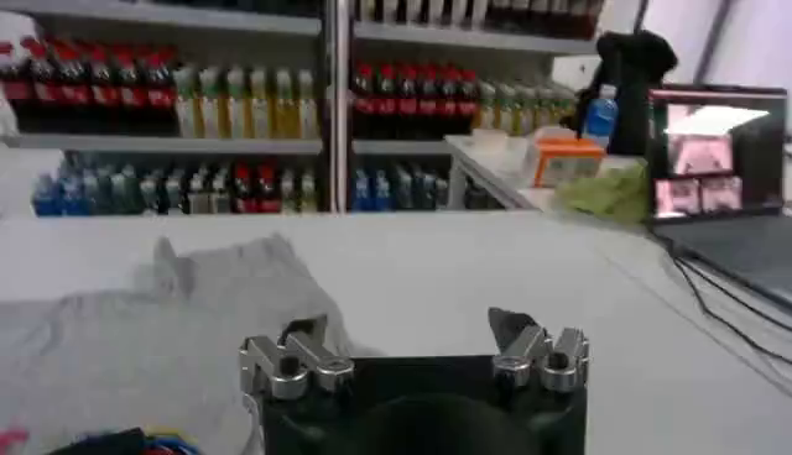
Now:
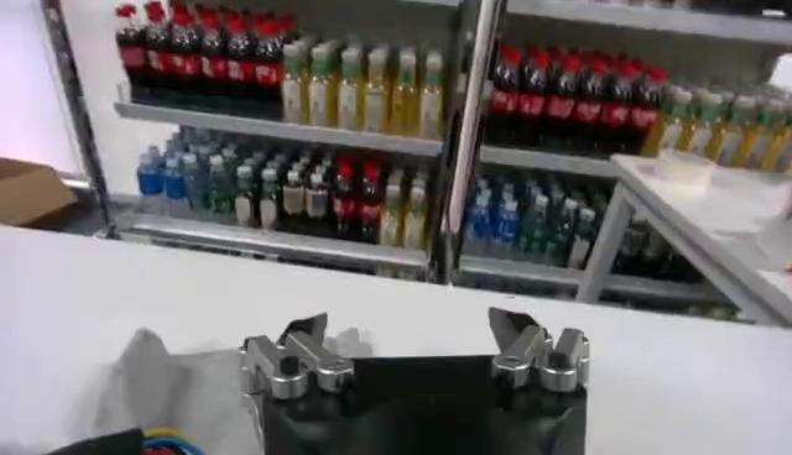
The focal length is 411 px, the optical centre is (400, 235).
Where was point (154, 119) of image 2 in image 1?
[46, 147]
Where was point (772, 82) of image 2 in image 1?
[551, 76]
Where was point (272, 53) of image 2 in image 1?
[163, 79]
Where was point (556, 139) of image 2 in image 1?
[409, 130]
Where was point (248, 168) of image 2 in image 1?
[150, 183]
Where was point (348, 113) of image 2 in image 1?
[238, 125]
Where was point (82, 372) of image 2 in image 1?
[131, 269]
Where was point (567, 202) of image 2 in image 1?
[426, 178]
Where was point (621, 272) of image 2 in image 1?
hidden
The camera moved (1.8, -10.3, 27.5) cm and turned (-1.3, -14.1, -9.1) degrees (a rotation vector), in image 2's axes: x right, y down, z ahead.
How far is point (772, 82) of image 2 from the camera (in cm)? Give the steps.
Match in image 1: (551, 76)
Lens distortion: small
With the camera's turn undone = (551, 76) rotated by (1.3, 14.1, 9.1) degrees = (711, 80)
Parallax in x = 711 − 772 = -61 px
Pixels from centre = 711 − 400 = 311 px
Depth = (focal length × move right − pixels from centre × move ahead) / parallax = (411 × 1.8 − 311 × 27.5) / (-61) = (739.8 − 8552.5) / (-61) = -7812.7 / (-61) = 128.1 cm
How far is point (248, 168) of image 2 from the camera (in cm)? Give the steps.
Match in image 1: (150, 183)
Lens distortion: small
With the camera's turn undone = (150, 183) rotated by (1.3, 14.1, 9.1) degrees = (282, 152)
Parallax in x = 282 − 248 = 34 px
Pixels from centre = 282 − 400 = -118 px
Depth = (focal length × move right − pixels from centre × move ahead) / parallax = (411 × 1.8 − (-118) × 27.5) / 34 = (739.8 − (-3245)) / 34 = 3984.8 / 34 = 117.2 cm
